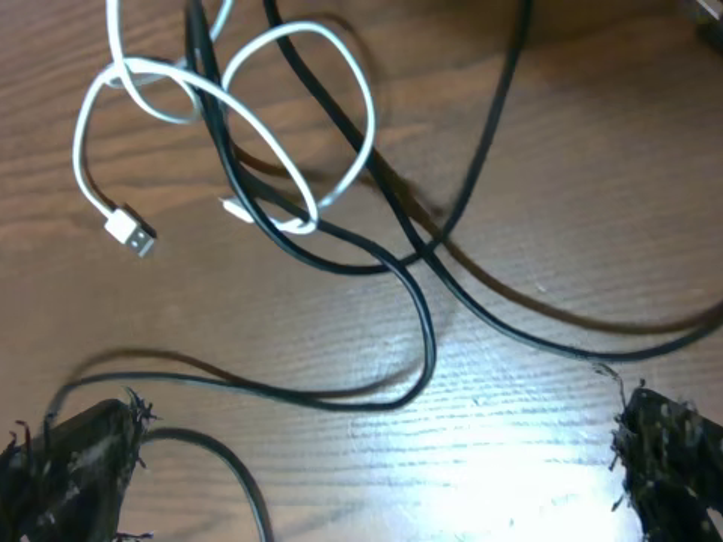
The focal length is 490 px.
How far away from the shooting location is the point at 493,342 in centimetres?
22.3

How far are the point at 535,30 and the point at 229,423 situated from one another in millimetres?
244

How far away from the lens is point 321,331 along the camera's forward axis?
0.808ft

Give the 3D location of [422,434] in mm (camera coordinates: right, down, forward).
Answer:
(30, 81, 241)

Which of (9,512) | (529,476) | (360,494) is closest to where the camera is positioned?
(9,512)

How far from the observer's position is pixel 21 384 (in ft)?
1.027

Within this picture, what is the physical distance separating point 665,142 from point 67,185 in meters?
0.297

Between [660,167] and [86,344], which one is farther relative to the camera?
[86,344]

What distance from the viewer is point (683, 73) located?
0.599ft

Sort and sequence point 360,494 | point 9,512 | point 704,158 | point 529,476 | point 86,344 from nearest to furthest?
point 9,512 → point 704,158 → point 529,476 → point 360,494 → point 86,344

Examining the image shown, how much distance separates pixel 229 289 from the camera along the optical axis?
10.10 inches

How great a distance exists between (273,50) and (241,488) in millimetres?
234

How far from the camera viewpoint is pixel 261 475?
273 millimetres

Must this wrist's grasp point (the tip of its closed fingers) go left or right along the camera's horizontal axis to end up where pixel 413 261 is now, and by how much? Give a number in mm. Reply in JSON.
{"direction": "right", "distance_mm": 23}

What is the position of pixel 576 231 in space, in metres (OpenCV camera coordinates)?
(0.090, -0.017, 0.204)

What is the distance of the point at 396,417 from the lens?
0.798 feet

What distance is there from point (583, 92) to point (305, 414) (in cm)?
20.0

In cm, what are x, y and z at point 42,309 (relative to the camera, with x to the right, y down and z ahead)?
(-19.3, 2.3, 29.6)

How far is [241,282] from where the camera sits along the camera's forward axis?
254mm

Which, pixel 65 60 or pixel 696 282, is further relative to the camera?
pixel 65 60

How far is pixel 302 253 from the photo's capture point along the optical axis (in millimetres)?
206

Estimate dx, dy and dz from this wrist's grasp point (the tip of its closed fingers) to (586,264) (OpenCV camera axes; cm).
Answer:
(9.4, -3.7, 11.0)

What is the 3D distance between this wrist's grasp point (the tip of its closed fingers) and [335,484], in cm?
18.4

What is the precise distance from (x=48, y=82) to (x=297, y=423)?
229 mm

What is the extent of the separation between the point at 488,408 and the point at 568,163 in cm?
11.6

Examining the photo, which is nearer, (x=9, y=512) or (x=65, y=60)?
(x=9, y=512)

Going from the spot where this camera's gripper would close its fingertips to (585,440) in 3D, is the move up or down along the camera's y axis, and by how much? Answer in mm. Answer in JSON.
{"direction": "down", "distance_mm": 42}
